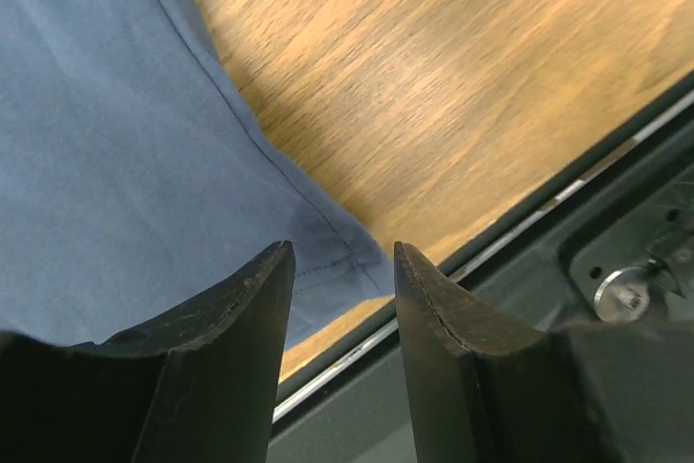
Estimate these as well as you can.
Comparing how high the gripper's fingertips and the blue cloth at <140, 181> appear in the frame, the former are lower.
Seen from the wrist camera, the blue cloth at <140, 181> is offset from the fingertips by 2.7 inches left.
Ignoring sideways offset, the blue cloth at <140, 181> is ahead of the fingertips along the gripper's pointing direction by 0.8 inches.
